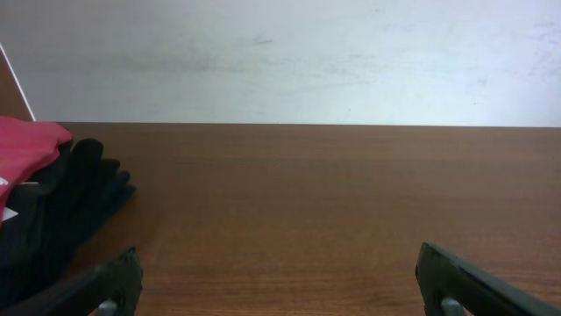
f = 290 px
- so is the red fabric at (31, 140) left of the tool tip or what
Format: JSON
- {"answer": true}
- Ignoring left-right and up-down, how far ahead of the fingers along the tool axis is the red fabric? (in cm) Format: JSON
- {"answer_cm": 19.9}
